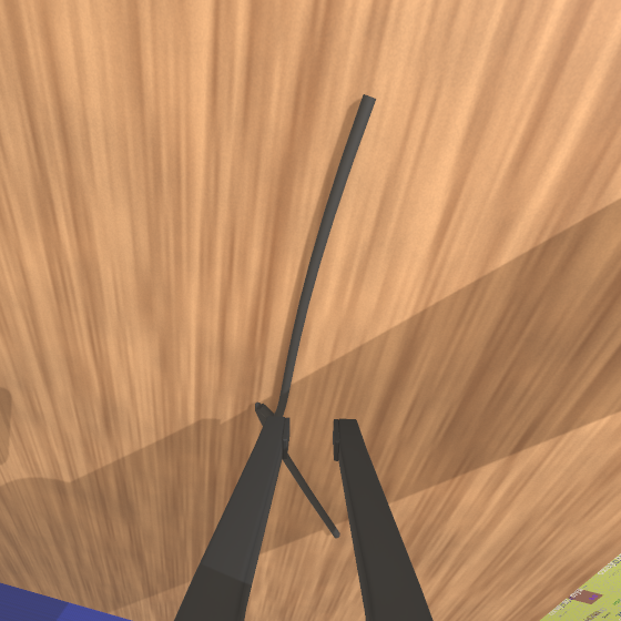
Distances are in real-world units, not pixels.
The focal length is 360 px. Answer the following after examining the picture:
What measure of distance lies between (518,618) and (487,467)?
161mm

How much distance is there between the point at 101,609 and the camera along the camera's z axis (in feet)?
1.225

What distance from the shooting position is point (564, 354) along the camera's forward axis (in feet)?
0.487

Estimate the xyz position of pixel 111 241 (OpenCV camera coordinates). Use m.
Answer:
(-0.087, -0.030, 0.157)

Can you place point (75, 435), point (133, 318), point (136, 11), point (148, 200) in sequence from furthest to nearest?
point (75, 435) → point (133, 318) → point (148, 200) → point (136, 11)

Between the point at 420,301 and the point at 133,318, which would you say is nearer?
the point at 420,301

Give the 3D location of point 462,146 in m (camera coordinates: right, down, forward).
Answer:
(0.050, -0.054, 0.118)

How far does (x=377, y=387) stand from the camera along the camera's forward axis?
17.3 centimetres

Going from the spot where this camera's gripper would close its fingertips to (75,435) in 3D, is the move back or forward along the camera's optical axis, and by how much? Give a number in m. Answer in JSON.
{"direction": "forward", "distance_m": 0.080}

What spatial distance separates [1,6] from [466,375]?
0.725 ft

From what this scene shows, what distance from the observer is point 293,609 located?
0.303 meters

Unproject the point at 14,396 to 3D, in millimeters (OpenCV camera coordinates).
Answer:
(-183, 53, 221)

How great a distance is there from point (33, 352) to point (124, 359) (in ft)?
0.183

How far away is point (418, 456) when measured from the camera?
0.626ft

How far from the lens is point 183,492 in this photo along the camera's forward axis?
24.3 cm

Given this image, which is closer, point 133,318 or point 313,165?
point 313,165

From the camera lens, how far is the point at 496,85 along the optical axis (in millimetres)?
109

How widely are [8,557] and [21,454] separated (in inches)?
7.39

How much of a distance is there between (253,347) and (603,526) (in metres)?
0.212

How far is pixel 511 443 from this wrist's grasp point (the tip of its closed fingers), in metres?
0.103

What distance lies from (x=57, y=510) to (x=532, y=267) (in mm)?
366

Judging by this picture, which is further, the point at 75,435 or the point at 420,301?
the point at 75,435

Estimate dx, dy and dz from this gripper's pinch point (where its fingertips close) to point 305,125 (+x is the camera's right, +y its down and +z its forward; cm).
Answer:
(-0.2, -11.2, -2.8)

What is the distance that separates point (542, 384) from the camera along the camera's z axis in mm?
157

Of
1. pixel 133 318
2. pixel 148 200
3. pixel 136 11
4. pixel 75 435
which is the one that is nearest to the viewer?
pixel 136 11

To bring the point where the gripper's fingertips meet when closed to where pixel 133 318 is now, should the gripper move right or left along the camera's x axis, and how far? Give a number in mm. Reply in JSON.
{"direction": "left", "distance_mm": 87}

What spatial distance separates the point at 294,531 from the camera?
245 mm
